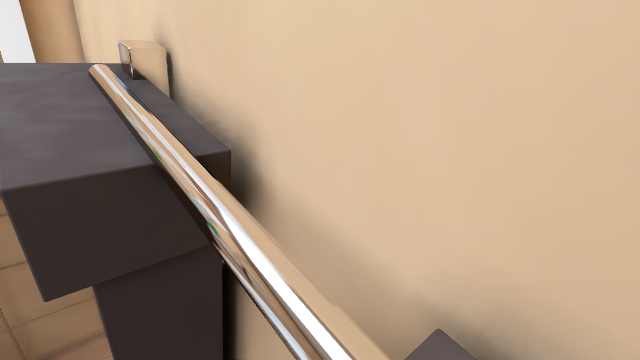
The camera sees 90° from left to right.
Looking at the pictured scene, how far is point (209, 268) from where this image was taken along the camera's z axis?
1.174ft

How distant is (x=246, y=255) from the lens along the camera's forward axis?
15.8cm

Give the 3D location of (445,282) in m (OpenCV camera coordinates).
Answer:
(0.070, 0.057, 0.178)

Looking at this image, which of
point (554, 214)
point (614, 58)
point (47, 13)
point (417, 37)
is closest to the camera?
point (614, 58)

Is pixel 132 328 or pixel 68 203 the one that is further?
pixel 132 328

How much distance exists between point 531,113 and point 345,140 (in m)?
0.11

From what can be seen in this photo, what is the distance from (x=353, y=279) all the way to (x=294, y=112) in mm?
136

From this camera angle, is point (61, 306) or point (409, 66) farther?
point (61, 306)

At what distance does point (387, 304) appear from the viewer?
0.714ft

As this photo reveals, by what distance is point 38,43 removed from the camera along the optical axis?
3.227ft

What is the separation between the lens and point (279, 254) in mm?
158

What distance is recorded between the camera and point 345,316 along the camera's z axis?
0.13m

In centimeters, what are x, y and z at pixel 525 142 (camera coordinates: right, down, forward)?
(8.6, -1.6, 13.3)

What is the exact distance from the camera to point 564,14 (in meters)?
0.12

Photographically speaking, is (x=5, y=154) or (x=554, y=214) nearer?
(x=554, y=214)

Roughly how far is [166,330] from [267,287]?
0.29 meters

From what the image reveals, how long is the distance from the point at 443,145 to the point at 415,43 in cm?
5.3

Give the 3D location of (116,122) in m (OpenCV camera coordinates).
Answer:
(-0.189, -0.053, 0.296)

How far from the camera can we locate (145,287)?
314 millimetres

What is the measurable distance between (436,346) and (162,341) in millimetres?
339

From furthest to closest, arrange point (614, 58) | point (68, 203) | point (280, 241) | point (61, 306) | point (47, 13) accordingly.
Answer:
point (61, 306) → point (47, 13) → point (280, 241) → point (68, 203) → point (614, 58)

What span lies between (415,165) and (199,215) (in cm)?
12.8

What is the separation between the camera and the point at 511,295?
151 mm
